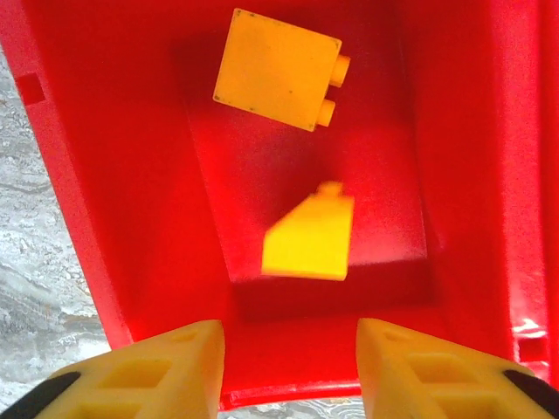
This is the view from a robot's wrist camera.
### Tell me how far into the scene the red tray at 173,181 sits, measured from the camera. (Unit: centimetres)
13.7

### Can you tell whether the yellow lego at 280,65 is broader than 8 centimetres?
no

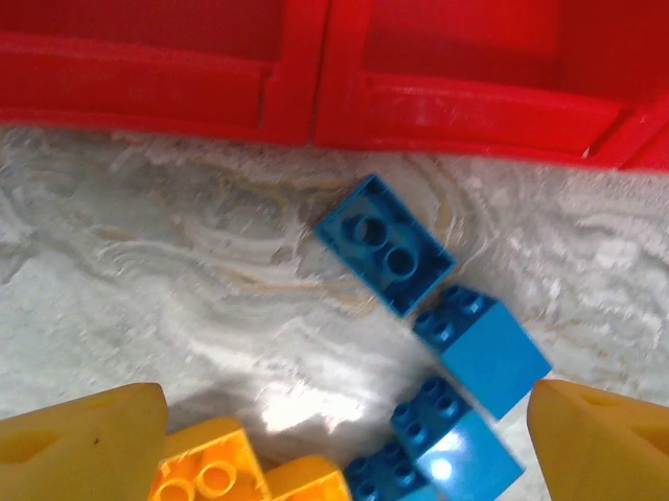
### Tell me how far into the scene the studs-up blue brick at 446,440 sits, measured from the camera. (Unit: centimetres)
15.6

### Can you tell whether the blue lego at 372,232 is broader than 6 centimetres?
no

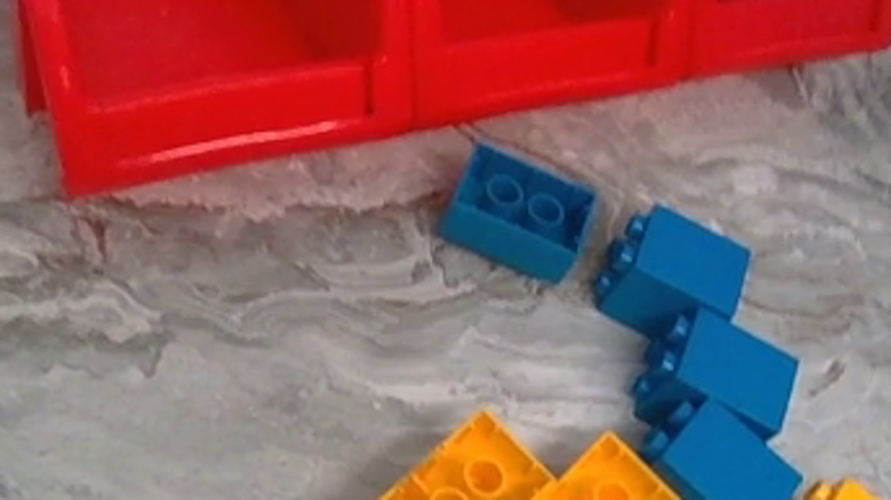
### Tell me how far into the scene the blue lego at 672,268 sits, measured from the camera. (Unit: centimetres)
34.7

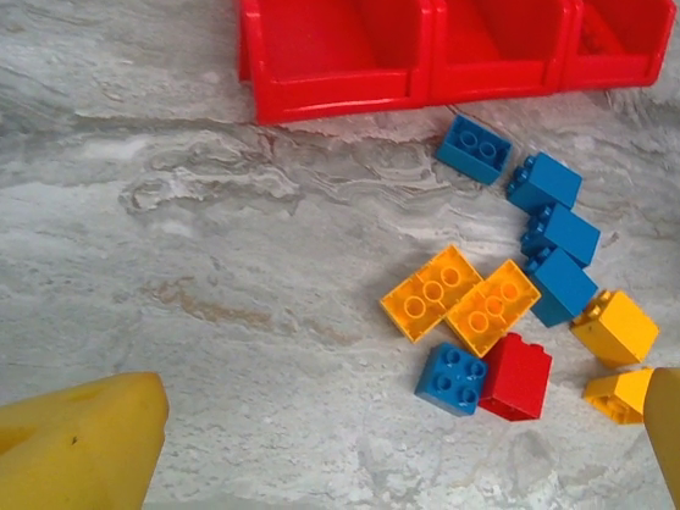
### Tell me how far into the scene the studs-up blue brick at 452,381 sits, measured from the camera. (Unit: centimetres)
26.9

